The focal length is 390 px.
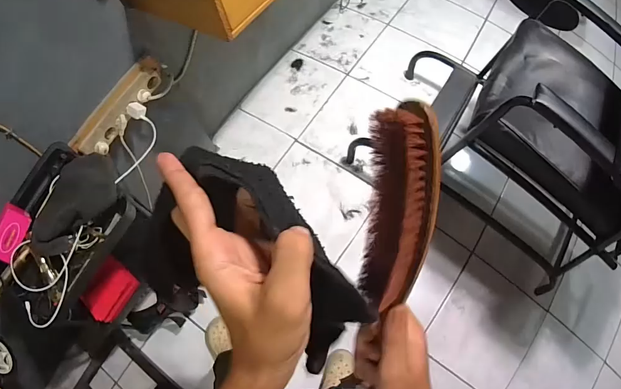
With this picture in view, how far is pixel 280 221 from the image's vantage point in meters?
0.224

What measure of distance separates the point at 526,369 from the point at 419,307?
49.2cm

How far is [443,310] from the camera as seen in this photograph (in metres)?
1.218

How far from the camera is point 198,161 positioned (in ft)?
0.774

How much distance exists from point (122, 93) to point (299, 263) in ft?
2.890

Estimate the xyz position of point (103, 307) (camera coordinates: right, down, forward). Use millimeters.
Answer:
(-588, 314, 947)

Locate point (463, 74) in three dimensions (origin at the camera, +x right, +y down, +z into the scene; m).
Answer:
(0.576, -0.454, 1.312)

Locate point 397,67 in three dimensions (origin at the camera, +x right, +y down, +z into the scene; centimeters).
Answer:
(39.0, -55.7, 160.3)

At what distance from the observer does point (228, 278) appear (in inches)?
8.02

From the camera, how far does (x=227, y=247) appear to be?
8.47 inches

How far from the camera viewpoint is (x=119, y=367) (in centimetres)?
121.9

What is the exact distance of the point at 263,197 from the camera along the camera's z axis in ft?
0.736

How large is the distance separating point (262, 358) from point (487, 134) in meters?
0.838

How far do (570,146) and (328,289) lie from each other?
2.723 ft

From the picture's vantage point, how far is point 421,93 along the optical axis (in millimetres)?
1519

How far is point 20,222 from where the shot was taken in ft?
2.259
